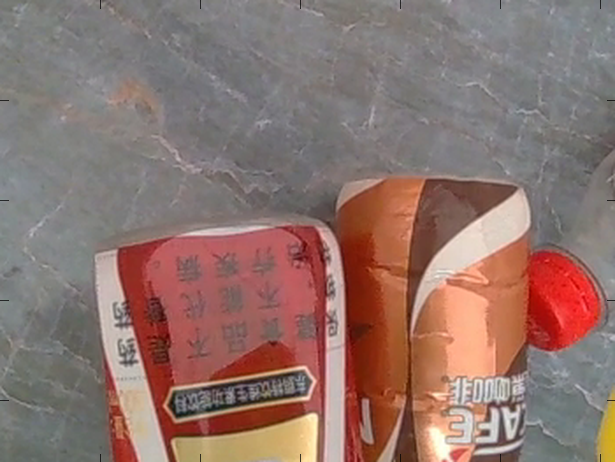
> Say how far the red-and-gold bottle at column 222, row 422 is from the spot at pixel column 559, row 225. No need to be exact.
around 17 centimeters
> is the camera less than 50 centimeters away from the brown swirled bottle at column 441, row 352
yes
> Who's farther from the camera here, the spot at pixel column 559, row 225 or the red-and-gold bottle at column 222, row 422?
the spot at pixel column 559, row 225
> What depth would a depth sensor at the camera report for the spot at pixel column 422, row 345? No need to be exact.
around 20 centimeters
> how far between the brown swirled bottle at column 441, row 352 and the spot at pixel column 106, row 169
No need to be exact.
around 12 centimeters
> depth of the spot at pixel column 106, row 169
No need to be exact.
around 23 centimeters
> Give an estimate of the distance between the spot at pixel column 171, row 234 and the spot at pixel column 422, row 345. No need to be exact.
around 8 centimeters
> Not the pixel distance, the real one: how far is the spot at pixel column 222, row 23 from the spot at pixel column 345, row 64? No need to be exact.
around 5 centimeters
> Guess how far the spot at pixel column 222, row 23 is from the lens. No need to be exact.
around 25 centimeters
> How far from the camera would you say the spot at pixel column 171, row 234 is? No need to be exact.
around 17 centimeters
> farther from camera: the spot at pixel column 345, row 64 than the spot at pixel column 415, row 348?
yes
